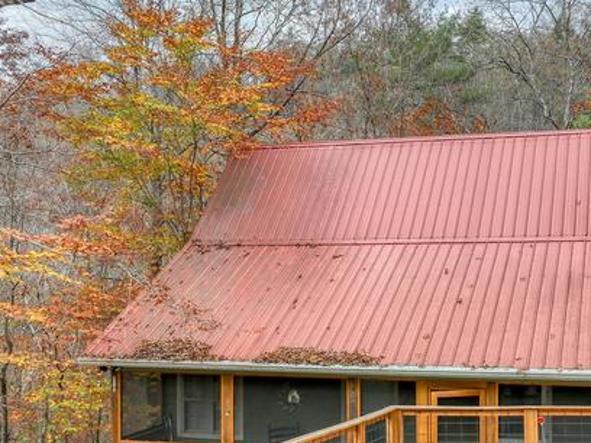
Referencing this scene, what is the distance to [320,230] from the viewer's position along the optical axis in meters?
12.3

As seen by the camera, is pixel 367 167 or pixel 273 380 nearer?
pixel 273 380

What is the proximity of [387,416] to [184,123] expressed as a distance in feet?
25.6

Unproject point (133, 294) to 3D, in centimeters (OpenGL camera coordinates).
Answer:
(-290, -135, -1423)

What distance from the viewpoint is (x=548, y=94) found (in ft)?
68.0

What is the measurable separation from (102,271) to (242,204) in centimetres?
432

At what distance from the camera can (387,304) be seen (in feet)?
34.0

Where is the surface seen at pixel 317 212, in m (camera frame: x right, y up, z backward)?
(0.38, 0.14, -12.62)

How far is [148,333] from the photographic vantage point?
1094 centimetres

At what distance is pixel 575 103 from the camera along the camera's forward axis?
64.0ft

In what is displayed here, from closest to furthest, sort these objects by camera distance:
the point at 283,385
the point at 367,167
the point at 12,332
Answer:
the point at 283,385 < the point at 367,167 < the point at 12,332

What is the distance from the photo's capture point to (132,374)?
11.0 metres

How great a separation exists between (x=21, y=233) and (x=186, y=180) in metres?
4.24

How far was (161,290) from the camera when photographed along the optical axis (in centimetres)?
1151

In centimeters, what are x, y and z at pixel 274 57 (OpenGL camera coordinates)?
(-37, 309, -1510)

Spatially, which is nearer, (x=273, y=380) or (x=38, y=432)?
(x=273, y=380)

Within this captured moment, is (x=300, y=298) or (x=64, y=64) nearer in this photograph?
(x=300, y=298)

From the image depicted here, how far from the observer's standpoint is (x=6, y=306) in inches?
495

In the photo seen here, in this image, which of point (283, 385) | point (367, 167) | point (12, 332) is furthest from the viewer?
point (12, 332)

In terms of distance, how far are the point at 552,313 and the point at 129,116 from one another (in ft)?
26.5

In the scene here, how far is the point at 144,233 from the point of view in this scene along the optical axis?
1489cm

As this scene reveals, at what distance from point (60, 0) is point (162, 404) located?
33.1 ft

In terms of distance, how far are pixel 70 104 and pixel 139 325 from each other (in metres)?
5.32
